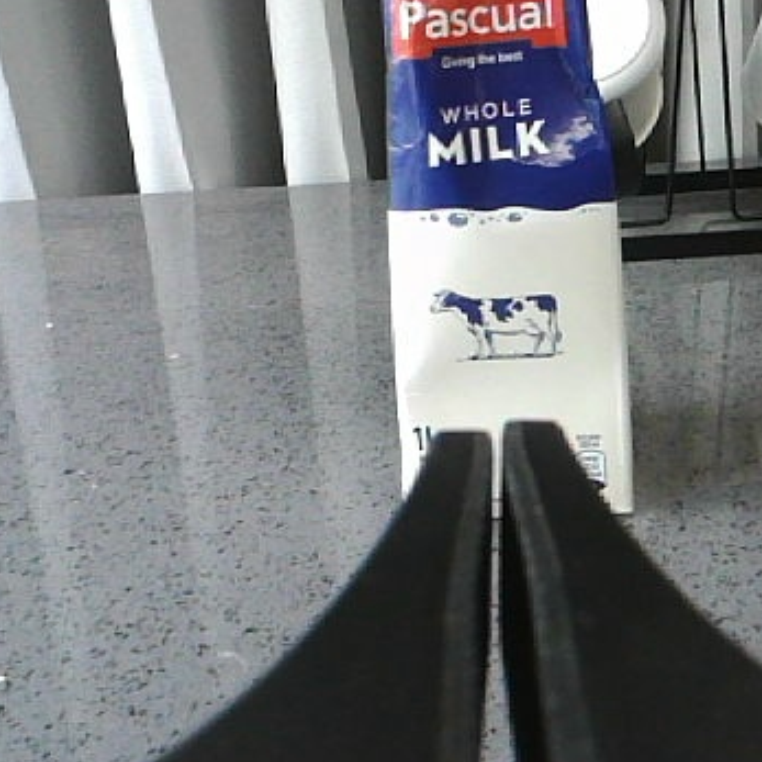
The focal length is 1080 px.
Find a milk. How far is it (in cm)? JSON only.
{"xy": [497, 211], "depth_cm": 31.1}
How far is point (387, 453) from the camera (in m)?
0.400
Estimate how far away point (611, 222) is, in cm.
31.7
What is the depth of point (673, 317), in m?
0.507
